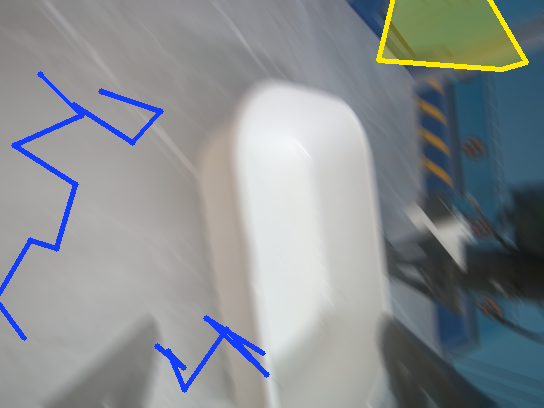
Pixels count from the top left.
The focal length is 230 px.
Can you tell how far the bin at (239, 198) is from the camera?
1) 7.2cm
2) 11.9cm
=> 2
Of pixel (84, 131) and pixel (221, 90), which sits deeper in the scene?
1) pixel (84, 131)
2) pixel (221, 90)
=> 2
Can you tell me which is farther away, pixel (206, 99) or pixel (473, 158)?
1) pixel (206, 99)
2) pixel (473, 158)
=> 2
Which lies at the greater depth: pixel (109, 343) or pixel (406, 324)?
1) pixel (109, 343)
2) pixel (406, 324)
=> 2
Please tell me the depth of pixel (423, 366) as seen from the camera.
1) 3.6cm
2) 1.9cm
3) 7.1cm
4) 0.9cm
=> 3
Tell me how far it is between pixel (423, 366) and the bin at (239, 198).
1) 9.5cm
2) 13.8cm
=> 1
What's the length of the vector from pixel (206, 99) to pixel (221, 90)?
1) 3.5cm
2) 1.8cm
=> 2
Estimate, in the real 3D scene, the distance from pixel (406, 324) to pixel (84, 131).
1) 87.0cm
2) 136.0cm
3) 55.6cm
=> 3
